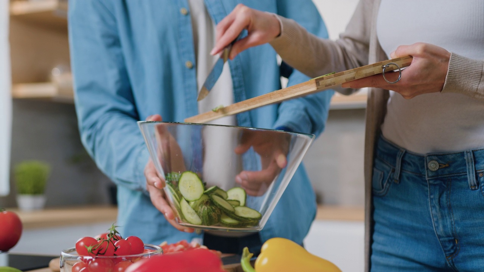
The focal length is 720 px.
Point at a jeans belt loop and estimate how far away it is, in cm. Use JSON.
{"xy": [471, 170], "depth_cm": 104.7}
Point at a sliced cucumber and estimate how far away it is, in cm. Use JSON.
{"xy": [190, 186], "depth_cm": 97.4}
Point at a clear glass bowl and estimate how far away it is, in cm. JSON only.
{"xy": [225, 169], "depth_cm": 97.1}
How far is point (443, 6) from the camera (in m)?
1.064
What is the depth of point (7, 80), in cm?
237.9
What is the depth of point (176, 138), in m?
0.966
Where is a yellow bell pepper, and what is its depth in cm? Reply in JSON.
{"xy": [286, 259], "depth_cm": 83.4}
